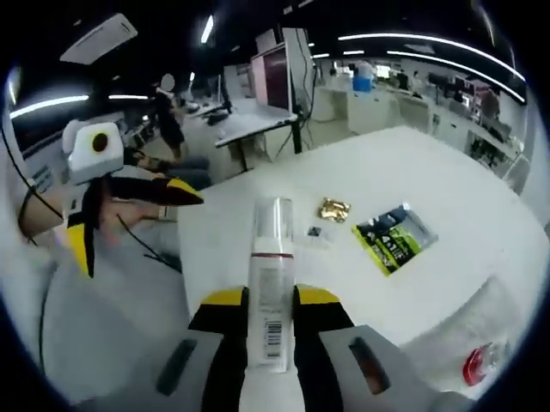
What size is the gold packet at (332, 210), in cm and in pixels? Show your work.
True size ~ 5.9 cm
Edges: (320, 207), (347, 214)
Apparent size = sqrt((347 - 320)**2 + (214 - 207)**2) = 28 px
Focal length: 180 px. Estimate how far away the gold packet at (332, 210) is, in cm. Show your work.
Depth = focal length * true size / apparent size = 180 * 5.9 / 28 = 37.9 cm
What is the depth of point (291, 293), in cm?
10.4
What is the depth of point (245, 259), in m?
0.31
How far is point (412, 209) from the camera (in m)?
0.32
